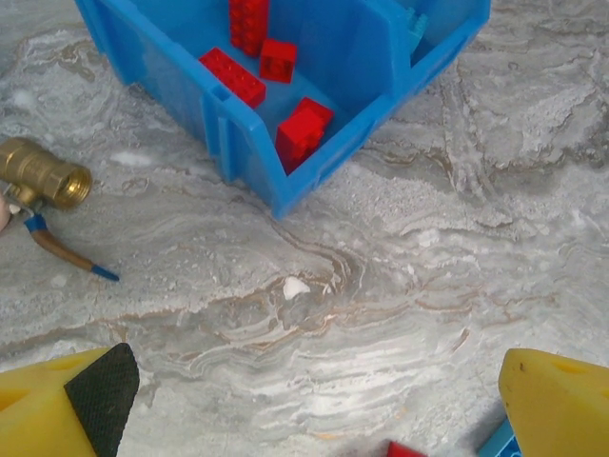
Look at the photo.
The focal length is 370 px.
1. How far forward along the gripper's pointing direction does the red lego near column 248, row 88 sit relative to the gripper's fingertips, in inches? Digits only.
11.5
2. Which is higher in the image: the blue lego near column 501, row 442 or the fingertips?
the fingertips
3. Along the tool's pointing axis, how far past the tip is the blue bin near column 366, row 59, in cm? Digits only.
27.2
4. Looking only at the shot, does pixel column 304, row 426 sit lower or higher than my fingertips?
lower
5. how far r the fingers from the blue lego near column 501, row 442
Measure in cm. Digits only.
26.0
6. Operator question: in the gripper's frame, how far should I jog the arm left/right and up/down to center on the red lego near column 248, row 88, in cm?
6.0 to the left, 4.1 up
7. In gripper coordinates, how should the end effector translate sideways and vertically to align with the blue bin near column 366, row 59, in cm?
4.4 to the right, 6.6 up
